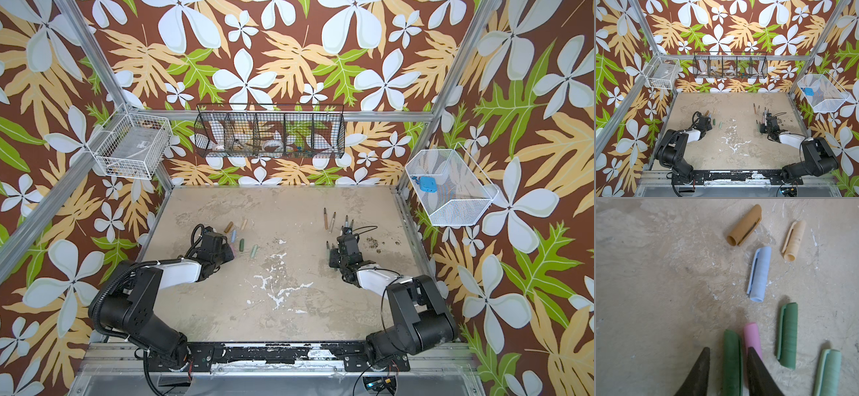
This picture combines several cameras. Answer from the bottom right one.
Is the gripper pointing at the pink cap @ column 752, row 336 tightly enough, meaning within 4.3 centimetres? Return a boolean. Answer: True
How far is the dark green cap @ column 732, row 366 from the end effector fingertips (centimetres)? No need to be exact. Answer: 1 centimetre
